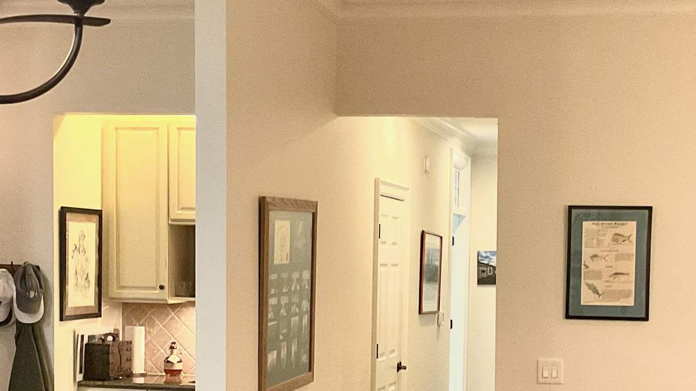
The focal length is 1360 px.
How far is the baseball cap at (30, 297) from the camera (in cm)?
749.2
